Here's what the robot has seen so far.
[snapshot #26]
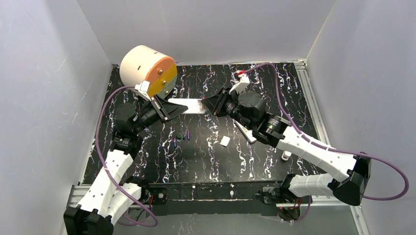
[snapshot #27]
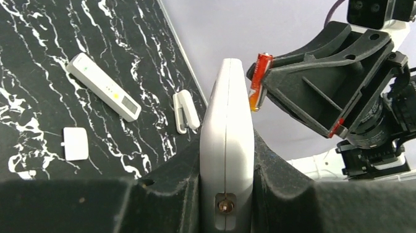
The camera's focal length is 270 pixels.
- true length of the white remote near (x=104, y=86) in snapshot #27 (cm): 15
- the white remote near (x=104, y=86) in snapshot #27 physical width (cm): 4
